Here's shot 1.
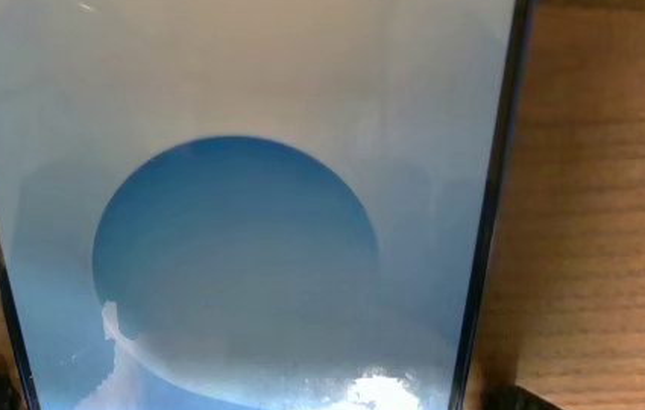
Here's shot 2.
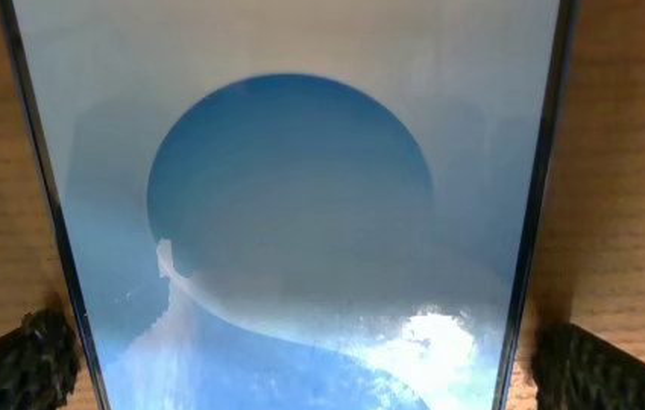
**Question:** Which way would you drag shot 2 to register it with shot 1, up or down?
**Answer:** down

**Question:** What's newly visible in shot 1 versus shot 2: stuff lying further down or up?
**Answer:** up

